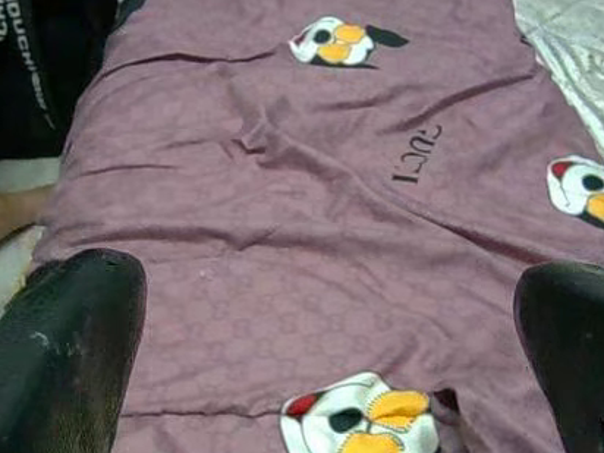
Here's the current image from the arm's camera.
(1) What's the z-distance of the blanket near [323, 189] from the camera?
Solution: About 49.7 cm
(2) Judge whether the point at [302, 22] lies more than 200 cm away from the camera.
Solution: No
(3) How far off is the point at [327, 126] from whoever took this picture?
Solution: About 55.7 cm
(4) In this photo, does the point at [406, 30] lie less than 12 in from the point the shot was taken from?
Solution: No
